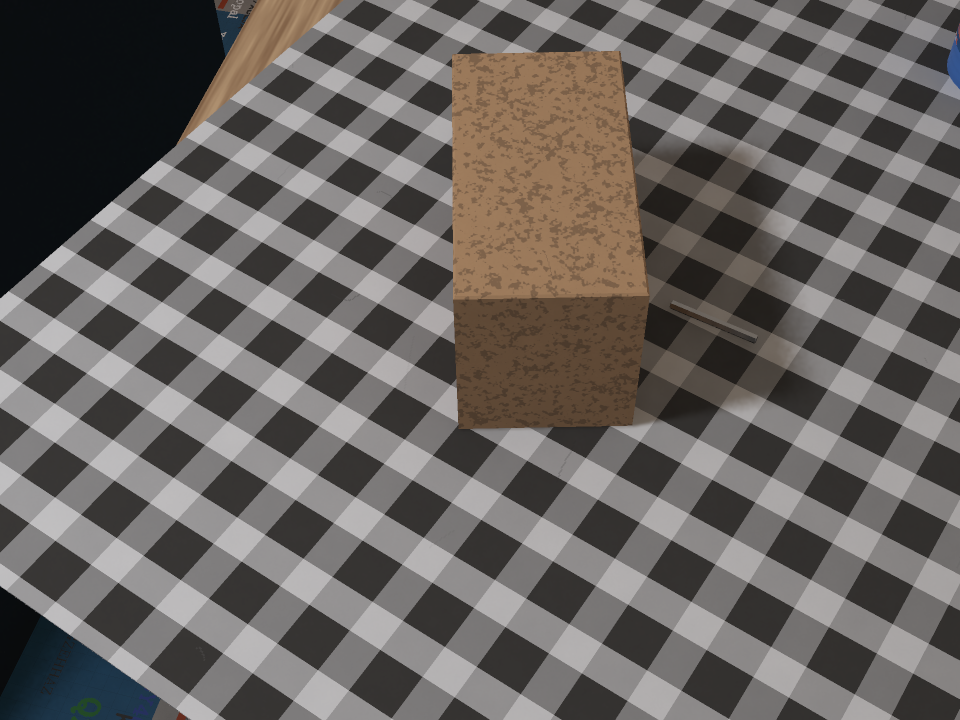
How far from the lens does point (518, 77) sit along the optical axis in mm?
505

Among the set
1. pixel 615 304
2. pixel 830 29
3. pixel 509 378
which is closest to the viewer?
pixel 615 304

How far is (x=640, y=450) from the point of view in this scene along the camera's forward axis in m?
0.49

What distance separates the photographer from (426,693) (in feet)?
1.44

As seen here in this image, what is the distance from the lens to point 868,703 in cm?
43.4

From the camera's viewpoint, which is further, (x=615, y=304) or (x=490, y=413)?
(x=490, y=413)

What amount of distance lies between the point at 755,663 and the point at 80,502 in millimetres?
239

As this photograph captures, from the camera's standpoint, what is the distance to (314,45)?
2.074 ft

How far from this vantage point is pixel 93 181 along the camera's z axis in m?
1.23

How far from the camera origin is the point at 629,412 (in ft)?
1.62

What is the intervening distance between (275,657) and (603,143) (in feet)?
0.69

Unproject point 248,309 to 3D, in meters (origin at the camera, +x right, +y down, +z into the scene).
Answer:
(-0.091, -0.020, 0.536)

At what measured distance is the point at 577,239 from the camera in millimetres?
455

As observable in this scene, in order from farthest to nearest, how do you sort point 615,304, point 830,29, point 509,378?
point 830,29 > point 509,378 > point 615,304

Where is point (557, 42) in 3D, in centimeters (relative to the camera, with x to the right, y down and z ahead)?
(3.6, -14.7, 63.1)

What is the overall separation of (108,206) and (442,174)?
0.460 ft

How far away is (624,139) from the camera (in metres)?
0.48

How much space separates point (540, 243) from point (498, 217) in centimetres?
1.8

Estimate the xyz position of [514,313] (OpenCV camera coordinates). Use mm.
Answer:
(11, -15, 447)

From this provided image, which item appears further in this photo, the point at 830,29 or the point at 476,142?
the point at 830,29

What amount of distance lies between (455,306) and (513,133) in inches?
3.11

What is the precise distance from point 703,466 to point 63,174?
0.84 m
